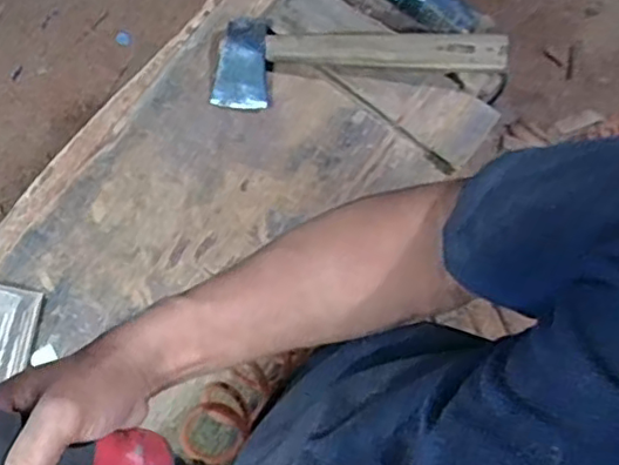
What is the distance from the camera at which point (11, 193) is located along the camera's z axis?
5.500 ft

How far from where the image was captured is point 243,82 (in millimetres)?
869

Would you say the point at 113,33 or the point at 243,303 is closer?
the point at 243,303

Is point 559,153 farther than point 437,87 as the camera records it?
No

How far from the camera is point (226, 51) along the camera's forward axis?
873mm

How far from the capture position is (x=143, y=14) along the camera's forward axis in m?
1.805

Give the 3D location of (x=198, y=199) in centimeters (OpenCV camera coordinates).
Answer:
(-14.1, -4.2, 86.0)

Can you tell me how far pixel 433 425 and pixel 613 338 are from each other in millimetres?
90

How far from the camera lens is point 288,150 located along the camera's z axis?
0.883 metres

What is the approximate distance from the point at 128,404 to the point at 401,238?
19.5 centimetres

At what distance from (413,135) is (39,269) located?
1.643ft

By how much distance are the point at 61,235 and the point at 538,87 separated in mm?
1407

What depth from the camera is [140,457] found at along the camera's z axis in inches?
16.35

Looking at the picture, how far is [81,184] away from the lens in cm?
84.5

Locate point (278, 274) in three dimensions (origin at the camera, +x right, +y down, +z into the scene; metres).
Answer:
(-0.020, 0.026, 0.436)

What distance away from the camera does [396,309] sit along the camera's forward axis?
0.463 metres

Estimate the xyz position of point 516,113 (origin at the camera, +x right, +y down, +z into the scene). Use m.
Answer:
(0.518, -0.305, 1.817)

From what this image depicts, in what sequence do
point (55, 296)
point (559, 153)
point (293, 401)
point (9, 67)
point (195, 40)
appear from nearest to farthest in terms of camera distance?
point (559, 153)
point (293, 401)
point (55, 296)
point (195, 40)
point (9, 67)

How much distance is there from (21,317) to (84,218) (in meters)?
0.142

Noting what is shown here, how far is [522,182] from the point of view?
40.5cm

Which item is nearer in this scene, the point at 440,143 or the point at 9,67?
the point at 440,143

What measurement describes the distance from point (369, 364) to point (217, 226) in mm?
417

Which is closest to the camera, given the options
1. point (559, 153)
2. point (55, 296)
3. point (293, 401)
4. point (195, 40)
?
point (559, 153)
